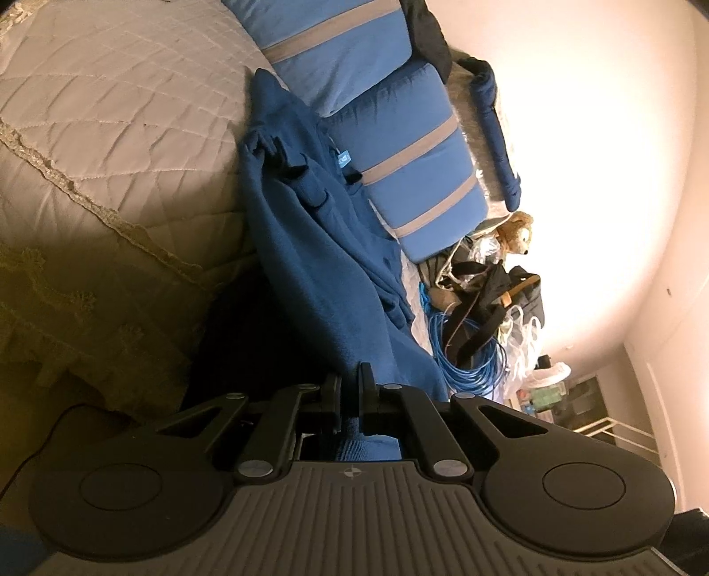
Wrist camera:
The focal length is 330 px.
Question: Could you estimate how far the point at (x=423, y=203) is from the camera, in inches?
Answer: I'd estimate 34 inches.

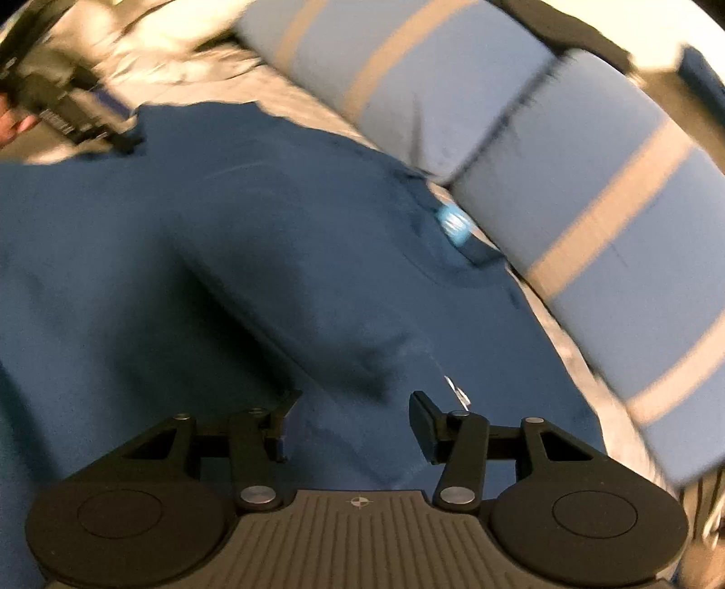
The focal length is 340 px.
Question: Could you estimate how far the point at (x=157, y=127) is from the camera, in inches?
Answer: I'd estimate 11 inches.

